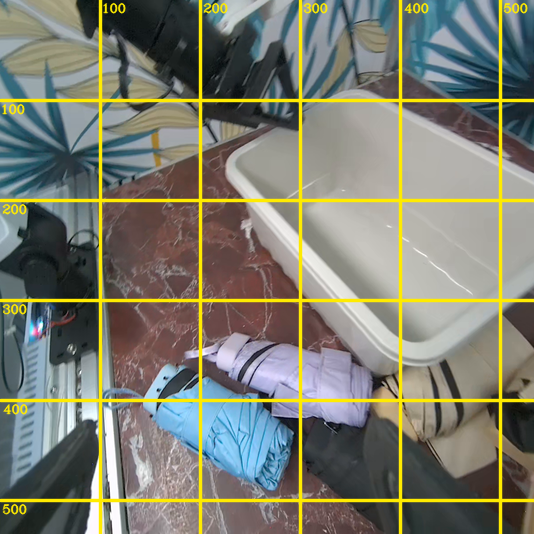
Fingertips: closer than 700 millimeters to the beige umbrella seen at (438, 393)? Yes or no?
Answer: yes
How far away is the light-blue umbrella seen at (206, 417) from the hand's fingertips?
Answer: 235 millimeters
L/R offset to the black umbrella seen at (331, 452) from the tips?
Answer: 89 millimeters to the right
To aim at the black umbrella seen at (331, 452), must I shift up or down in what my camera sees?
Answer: down
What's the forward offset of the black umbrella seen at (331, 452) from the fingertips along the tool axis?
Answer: 114 millimeters
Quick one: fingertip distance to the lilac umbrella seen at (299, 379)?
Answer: 224 millimeters
